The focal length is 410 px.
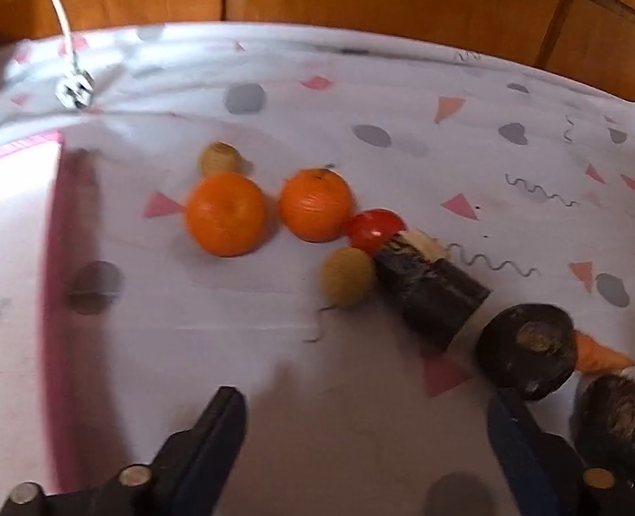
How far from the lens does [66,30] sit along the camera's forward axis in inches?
10.05

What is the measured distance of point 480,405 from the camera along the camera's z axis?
162 mm

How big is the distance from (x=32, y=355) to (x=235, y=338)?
3.76 inches

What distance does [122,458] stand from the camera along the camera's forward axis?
128 millimetres

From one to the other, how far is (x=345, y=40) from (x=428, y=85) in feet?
0.344

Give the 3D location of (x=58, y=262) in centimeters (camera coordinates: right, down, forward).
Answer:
(-13.1, 0.0, 17.9)

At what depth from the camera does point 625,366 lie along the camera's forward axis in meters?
0.174

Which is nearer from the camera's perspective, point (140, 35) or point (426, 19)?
point (140, 35)

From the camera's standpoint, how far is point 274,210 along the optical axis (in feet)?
0.761

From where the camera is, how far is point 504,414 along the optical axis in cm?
9.3

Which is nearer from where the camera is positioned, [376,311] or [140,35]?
[376,311]

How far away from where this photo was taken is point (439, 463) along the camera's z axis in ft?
0.464

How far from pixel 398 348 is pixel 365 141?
0.548 ft

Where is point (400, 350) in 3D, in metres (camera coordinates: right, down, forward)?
(0.037, 0.041, 0.178)

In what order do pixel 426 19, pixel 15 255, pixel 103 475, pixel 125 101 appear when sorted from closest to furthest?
pixel 103 475 < pixel 15 255 < pixel 125 101 < pixel 426 19

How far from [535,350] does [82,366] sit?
19.4cm

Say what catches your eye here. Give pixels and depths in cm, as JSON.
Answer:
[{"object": "pink tray", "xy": [60, 324], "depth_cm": 16.1}]

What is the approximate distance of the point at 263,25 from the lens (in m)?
0.382
